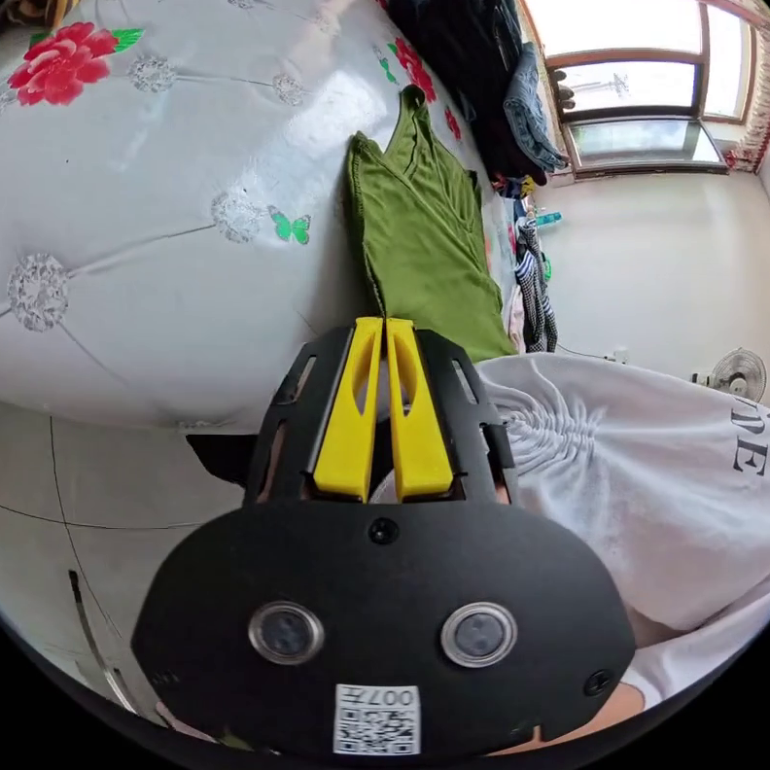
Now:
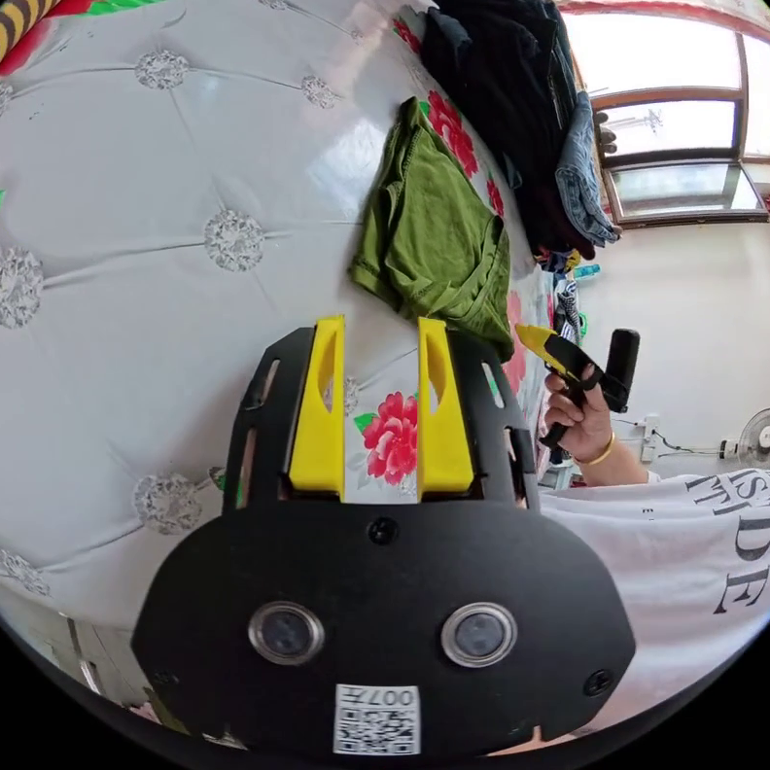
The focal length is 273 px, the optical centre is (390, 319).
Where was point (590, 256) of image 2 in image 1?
[542, 182]
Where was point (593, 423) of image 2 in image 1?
moved
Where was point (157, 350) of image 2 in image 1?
[245, 127]
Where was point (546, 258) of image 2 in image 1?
[503, 184]
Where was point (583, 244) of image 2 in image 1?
[535, 170]
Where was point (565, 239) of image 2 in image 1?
[518, 166]
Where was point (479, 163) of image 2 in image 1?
[438, 95]
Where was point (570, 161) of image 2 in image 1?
[515, 94]
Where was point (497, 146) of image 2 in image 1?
[452, 84]
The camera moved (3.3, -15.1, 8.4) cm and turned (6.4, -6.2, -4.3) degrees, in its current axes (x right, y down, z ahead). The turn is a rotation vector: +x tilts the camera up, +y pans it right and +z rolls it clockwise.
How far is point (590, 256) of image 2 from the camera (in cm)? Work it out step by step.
In image 1: (542, 182)
Lens distortion: too large to triangulate
Depth ≈ 68.2 cm
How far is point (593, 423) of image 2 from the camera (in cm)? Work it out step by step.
In image 1: it moved, so can't triangulate
Depth ≈ 28.7 cm
